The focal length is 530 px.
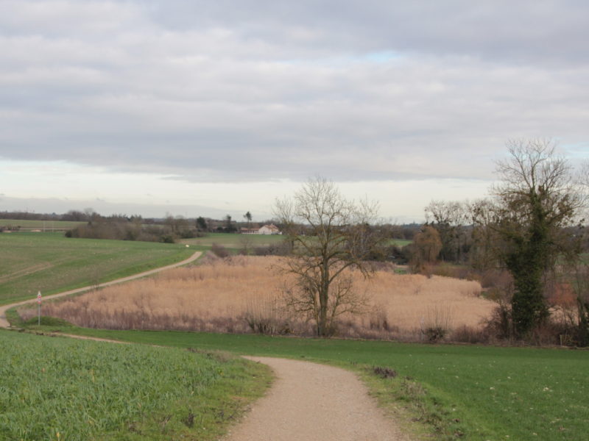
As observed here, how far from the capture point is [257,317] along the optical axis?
33.7m

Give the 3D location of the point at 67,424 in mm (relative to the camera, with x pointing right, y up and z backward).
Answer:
(-2992, -2691, -6957)

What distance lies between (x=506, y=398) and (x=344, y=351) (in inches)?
545

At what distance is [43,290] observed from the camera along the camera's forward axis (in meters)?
52.3

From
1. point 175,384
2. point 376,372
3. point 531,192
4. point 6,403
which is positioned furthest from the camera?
point 531,192

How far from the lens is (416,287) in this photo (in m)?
55.9

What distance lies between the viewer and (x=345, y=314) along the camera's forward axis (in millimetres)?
37688

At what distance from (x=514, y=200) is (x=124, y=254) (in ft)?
195

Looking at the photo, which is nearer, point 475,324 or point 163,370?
point 163,370

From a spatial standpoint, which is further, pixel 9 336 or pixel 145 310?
pixel 145 310

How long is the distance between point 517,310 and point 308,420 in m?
25.1

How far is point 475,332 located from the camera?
30781mm

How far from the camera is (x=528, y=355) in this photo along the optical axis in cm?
2534

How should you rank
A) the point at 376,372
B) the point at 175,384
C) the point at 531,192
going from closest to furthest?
the point at 175,384
the point at 376,372
the point at 531,192

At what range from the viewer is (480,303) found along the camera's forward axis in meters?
47.6

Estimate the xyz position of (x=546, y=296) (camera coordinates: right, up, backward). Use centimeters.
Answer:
(1559, -471, -3266)

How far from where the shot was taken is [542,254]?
30391mm

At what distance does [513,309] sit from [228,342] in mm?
16731

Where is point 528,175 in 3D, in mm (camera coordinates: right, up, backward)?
(13702, 2646, -30859)

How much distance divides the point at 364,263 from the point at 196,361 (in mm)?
23060

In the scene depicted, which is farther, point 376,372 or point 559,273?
point 559,273

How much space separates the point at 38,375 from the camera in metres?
9.36

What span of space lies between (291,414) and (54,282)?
53.1 metres
